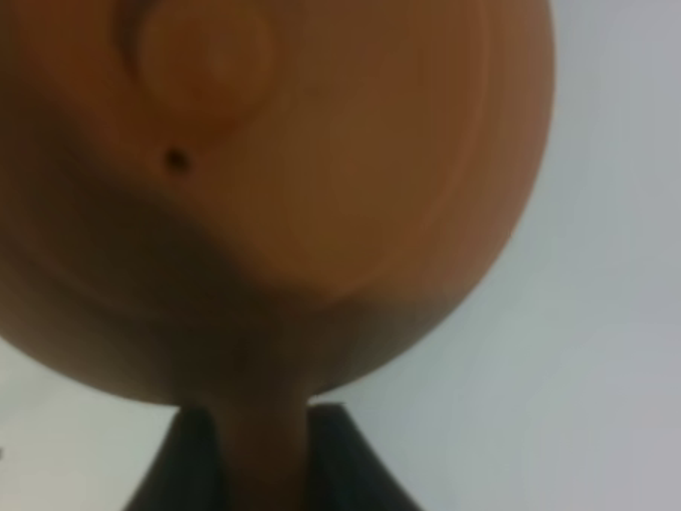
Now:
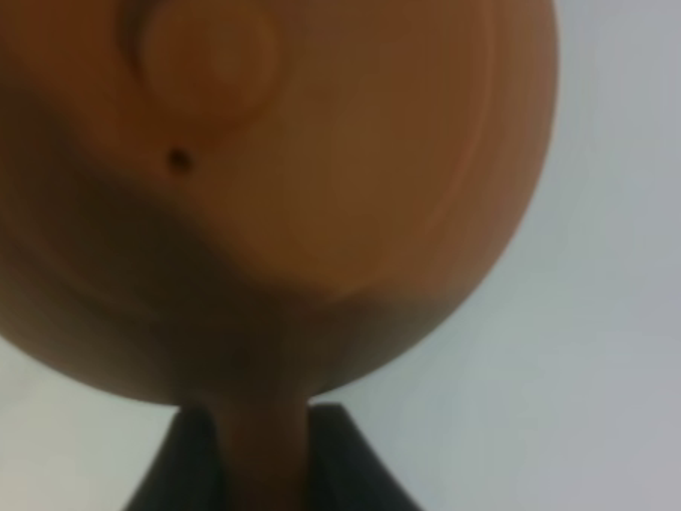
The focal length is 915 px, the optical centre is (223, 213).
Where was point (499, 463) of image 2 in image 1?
[506, 467]
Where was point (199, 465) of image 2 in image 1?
on the gripper
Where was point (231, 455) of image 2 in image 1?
on the gripper
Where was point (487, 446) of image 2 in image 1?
[494, 450]
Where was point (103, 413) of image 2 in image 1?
[111, 417]
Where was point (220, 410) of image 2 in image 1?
on the gripper
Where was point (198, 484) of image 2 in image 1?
on the gripper
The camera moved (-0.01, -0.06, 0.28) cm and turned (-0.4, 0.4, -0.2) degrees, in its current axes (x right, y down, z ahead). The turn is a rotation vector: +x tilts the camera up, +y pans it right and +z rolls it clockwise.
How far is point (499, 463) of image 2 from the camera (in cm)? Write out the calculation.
Same point in image 1: (506, 467)
Lens distortion: small
With the camera's turn undone = (506, 467) rotated by (0.4, -0.4, 0.2) degrees = (498, 461)
Disparity in y = 461 - 463 = -2 px, too small to triangulate
Depth by eye ≈ 48.2 cm
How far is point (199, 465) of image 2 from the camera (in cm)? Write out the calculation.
Same point in image 1: it moves with the camera, so can't triangulate
Depth by eye ≈ 9.8 cm
